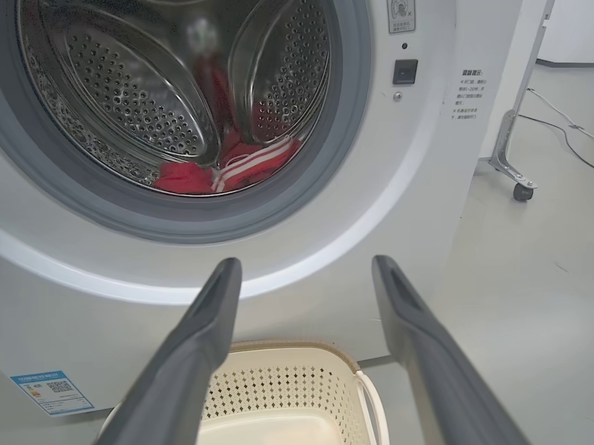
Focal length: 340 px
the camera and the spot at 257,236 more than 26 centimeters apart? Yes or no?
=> Yes
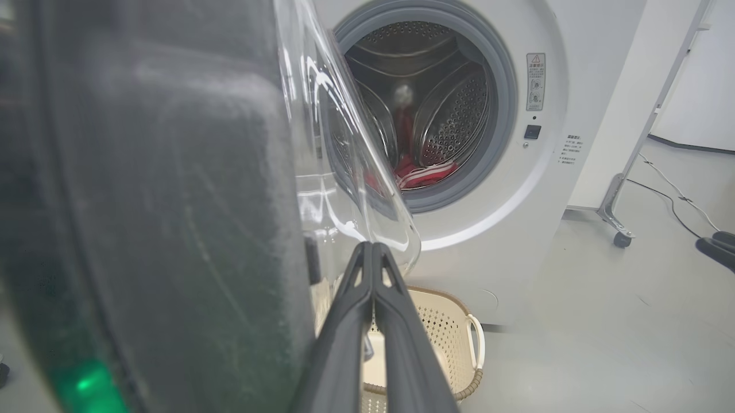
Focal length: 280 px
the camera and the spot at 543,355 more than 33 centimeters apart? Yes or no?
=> Yes
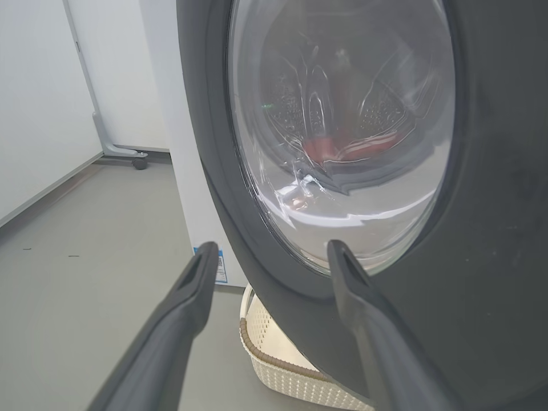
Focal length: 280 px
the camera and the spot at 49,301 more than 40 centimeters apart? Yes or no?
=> Yes
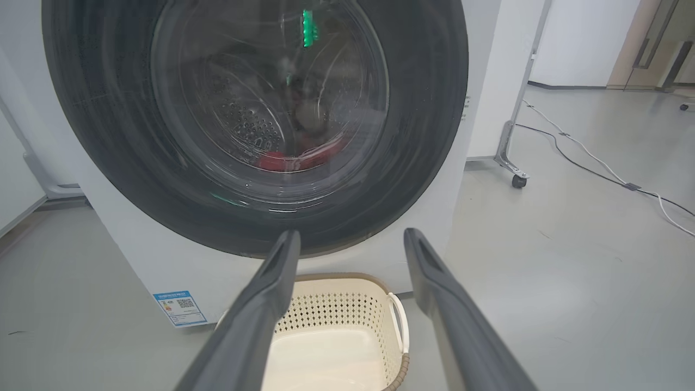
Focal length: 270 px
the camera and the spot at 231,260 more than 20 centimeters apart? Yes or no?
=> Yes
